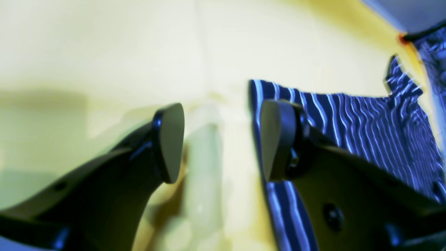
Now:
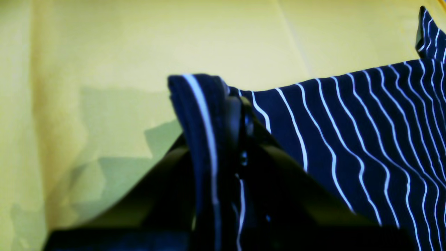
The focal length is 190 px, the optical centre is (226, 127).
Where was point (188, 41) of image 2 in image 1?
[260, 22]
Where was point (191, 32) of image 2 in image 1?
[262, 18]
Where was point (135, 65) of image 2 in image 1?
[235, 24]
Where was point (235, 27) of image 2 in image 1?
[283, 24]
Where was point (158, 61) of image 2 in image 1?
[246, 27]
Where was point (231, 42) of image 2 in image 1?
[281, 32]
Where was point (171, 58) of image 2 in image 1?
[253, 28]
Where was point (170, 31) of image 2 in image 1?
[252, 13]
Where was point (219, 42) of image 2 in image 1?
[275, 29]
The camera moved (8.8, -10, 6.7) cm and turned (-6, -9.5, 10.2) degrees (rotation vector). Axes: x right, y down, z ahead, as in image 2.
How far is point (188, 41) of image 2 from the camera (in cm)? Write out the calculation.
Same point in image 1: (260, 22)
Lens distortion: small
Without the rotation = (260, 22) rotated by (6, 9.5, -10.2) degrees = (274, -18)
Shift in x = 274 - 188 = 86 px
Pixels from centre = 274 - 226 = 48 px
Depth = (focal length × move right - pixels from centre × move ahead) / shift = (190 × 8.8 - 48 × 6.7) / 86 = (1672 - 321.6) / 86 = 1350.4 / 86 = 15.7 cm
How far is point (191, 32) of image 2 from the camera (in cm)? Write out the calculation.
Same point in image 1: (262, 18)
Lens distortion: small
Without the rotation = (262, 18) rotated by (6, 9.5, -10.2) degrees = (275, -24)
Shift in x = 275 - 191 = 84 px
Pixels from centre = 275 - 226 = 49 px
Depth = (focal length × move right - pixels from centre × move ahead) / shift = (190 × 8.8 - 49 × 6.7) / 84 = (1672 - 328.3) / 84 = 1343.7 / 84 = 16.0 cm
